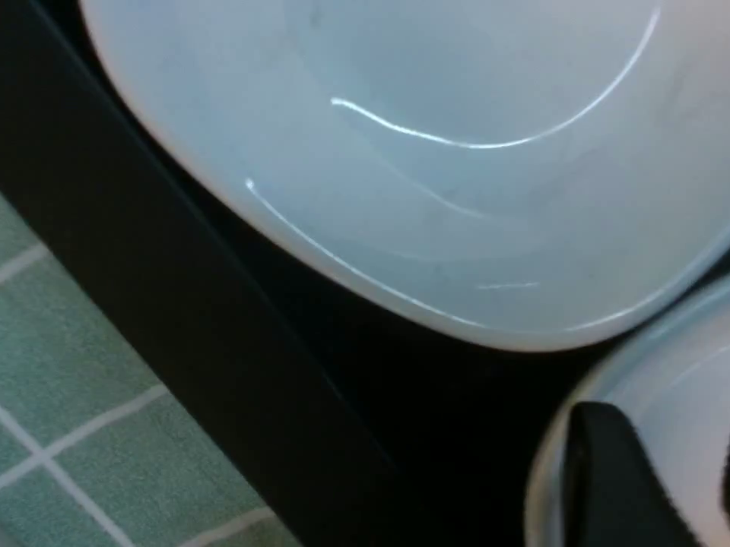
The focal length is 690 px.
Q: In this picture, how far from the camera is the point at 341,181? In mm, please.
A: 135 mm from the camera.
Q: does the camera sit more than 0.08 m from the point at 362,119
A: yes
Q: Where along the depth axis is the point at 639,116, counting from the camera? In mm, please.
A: Close to 137 mm.
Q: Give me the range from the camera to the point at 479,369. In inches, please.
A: Roughly 6.1 in.
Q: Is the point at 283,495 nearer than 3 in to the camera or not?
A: no
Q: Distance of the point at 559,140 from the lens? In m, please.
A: Somewhere near 0.139 m.
